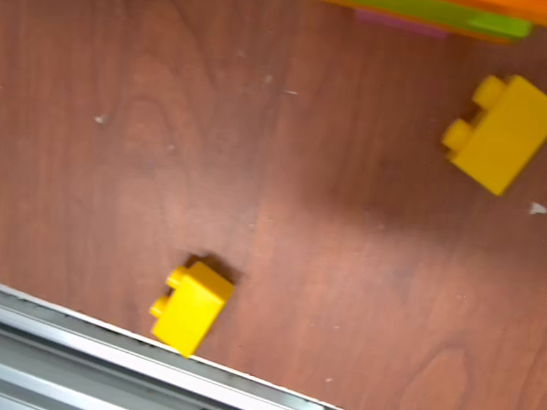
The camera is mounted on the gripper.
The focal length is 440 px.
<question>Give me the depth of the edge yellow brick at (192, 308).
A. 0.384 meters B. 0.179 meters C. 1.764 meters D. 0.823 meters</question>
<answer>B</answer>
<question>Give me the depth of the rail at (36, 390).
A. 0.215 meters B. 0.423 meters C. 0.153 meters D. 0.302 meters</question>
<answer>A</answer>
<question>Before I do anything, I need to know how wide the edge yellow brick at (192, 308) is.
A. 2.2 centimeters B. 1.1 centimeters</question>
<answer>A</answer>
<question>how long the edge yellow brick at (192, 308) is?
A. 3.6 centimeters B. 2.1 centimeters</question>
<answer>A</answer>
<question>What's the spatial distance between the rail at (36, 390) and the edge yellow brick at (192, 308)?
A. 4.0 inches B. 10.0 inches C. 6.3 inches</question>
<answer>A</answer>
